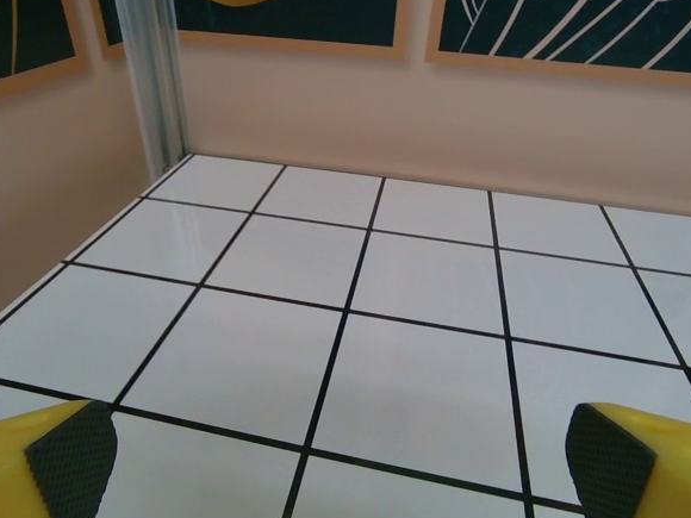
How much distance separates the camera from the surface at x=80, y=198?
39.3 centimetres or so.
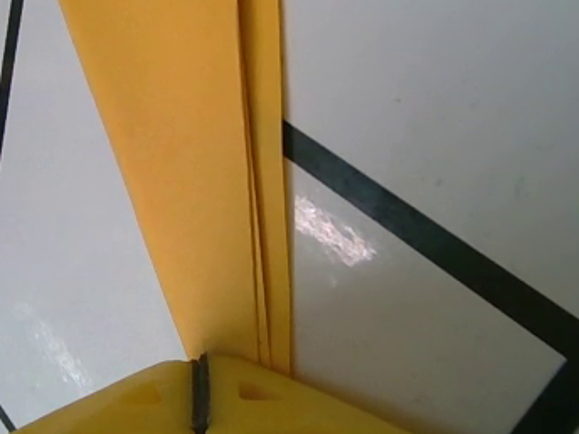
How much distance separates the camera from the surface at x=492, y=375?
7.2 centimetres or so.
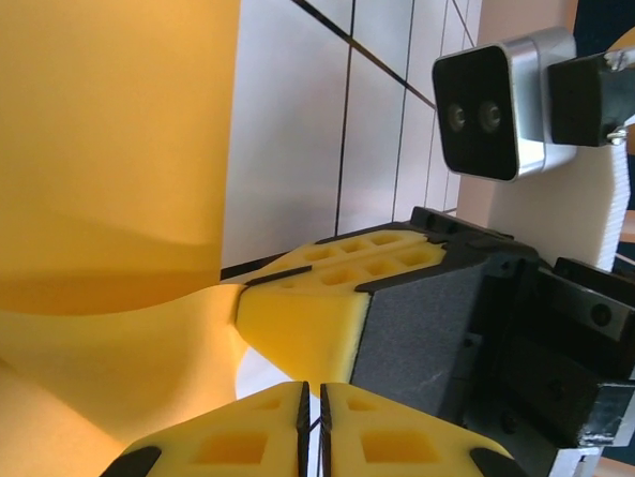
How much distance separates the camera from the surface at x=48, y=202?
8.7 centimetres or so.
